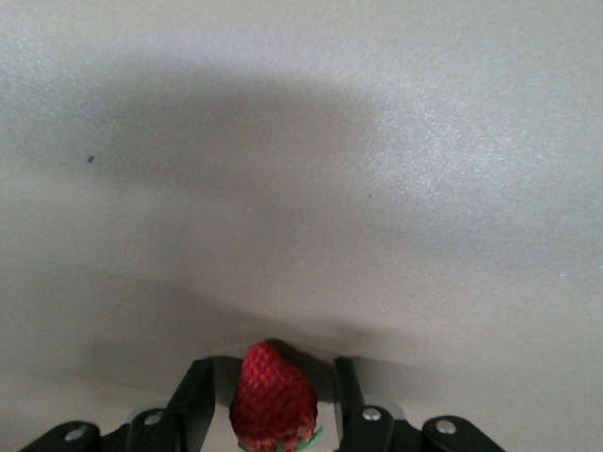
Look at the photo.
range to point 89,8:
13.0 cm
depth reading for point 576,291:
14.4 cm
camera depth of point 226,142:
13.7 cm
point 425,89 depth from viewpoint:
13.2 cm
point 181,292 depth value:
15.0 cm
